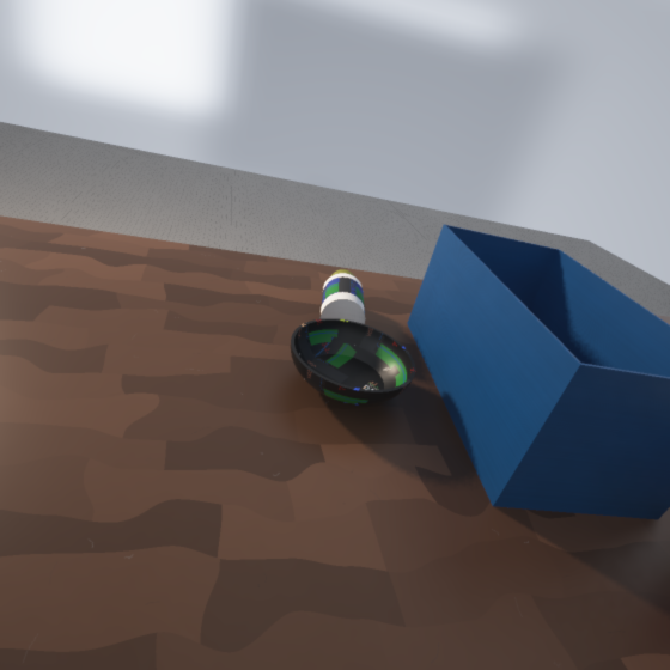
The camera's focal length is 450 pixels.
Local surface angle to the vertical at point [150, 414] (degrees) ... 90°
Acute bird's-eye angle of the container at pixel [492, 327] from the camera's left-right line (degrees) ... 84°
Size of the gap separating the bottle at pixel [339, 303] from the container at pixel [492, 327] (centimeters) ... 5.9 centimetres
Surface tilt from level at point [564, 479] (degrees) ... 90°
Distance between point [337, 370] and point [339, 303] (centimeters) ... 7.4 centimetres
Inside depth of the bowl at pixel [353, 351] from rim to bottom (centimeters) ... 2.6 centimetres
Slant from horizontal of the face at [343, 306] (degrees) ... 90°
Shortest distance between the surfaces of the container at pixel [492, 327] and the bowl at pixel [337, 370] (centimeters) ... 3.8 centimetres
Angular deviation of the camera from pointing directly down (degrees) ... 61°
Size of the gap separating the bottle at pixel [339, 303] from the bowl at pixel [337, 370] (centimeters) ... 2.1 centimetres
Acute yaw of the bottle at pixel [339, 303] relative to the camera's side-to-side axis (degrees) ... 89°
